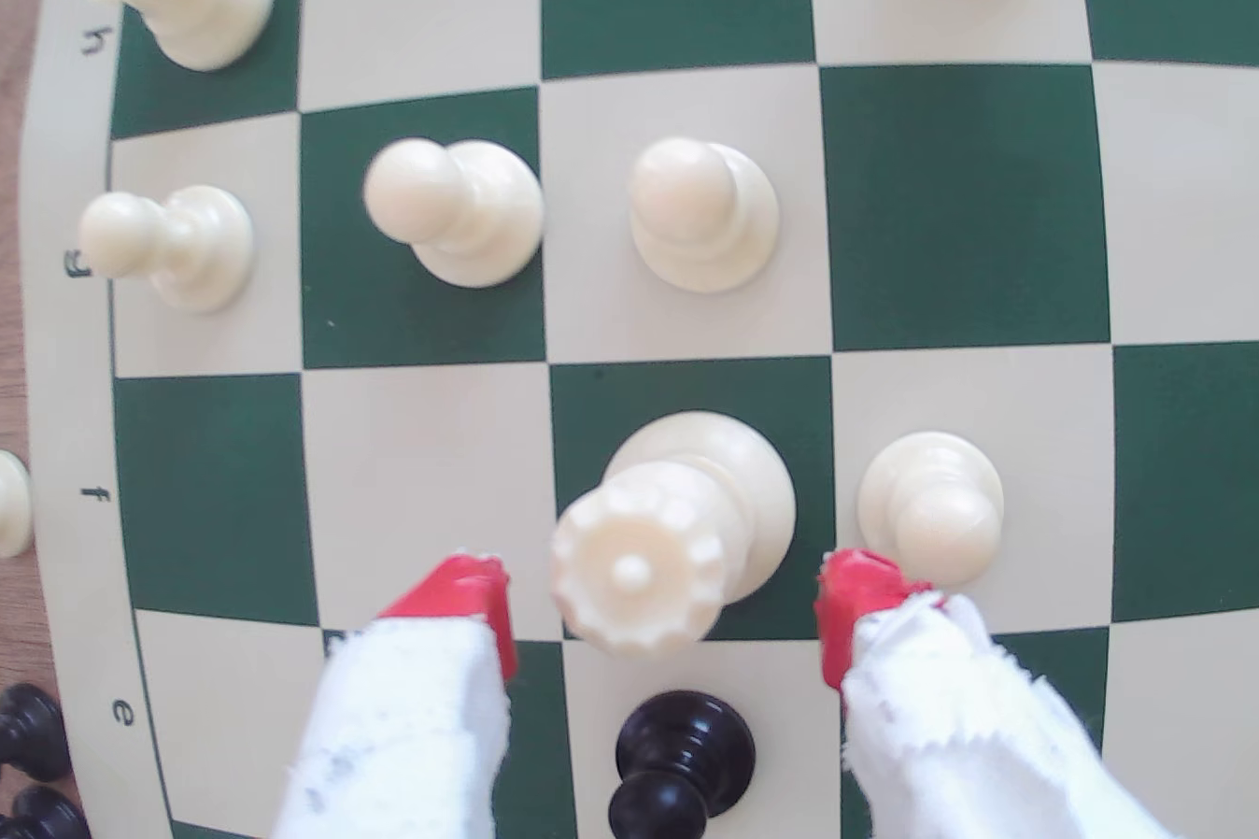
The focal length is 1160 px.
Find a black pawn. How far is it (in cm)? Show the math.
Pixel: (685, 753)
Endpoints: (616, 764), (754, 764)
Size in the image = 754 − 616 = 138 px
Real size ≈ 1.8 cm
Distance = focal length × real size / size in the image = 1160 × 1.8 / 138 = 15.1 cm
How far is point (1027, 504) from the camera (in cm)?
14.5
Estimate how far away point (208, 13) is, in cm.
14.5
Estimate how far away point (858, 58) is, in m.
0.146
